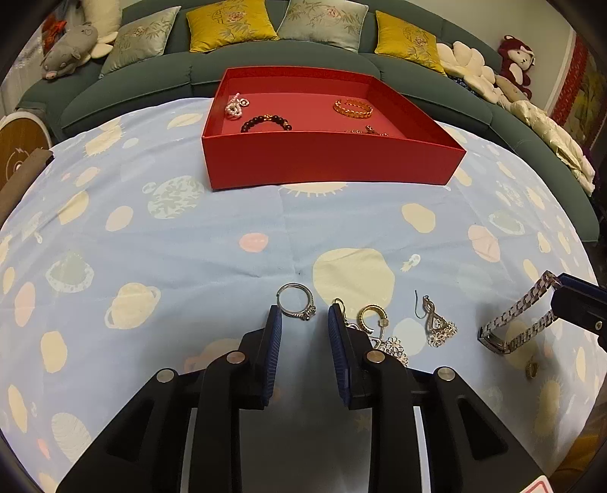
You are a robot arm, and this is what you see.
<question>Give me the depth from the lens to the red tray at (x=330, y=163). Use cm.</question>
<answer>17.5 centimeters</answer>
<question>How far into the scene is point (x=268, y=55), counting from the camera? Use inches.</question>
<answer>24.1 inches</answer>
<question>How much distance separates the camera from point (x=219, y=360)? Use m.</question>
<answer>0.075 meters</answer>
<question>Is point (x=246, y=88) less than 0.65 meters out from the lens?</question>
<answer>yes</answer>
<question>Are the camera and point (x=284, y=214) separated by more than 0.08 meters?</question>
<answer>yes</answer>
